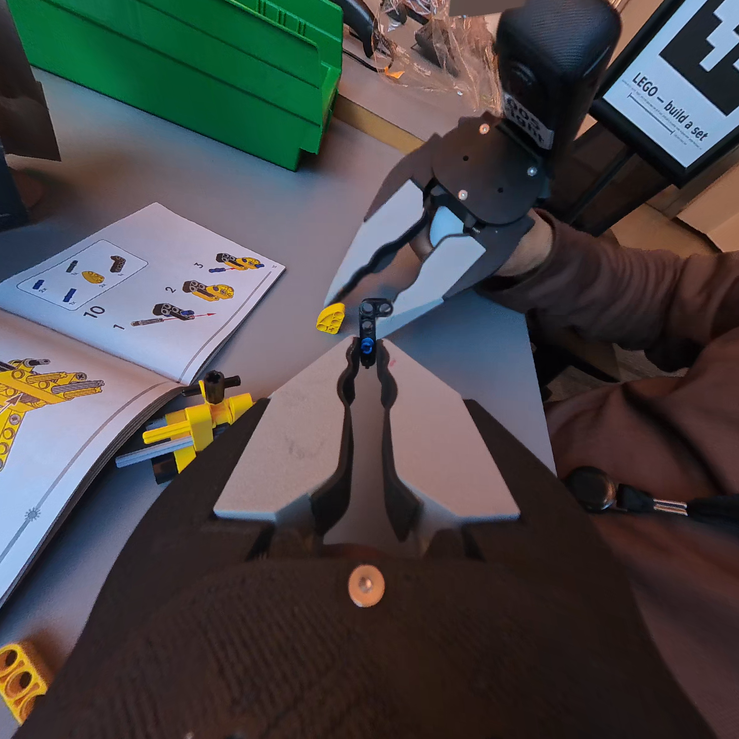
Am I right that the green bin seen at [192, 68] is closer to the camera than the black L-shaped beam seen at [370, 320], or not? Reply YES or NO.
NO
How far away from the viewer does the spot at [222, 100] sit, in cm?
27.2 cm
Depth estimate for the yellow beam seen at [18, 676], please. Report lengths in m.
0.094 m
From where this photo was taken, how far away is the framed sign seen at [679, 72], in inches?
18.8 in
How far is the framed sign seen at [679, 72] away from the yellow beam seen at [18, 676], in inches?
35.1 in
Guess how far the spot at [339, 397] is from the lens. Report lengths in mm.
96 mm
